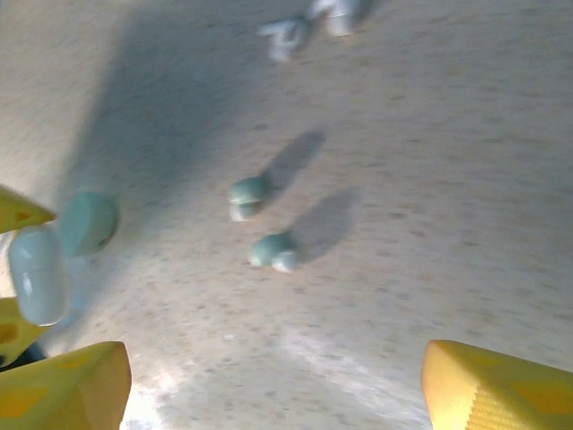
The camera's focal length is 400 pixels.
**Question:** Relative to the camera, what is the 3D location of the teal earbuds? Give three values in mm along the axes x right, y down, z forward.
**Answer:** (-11, -11, 223)

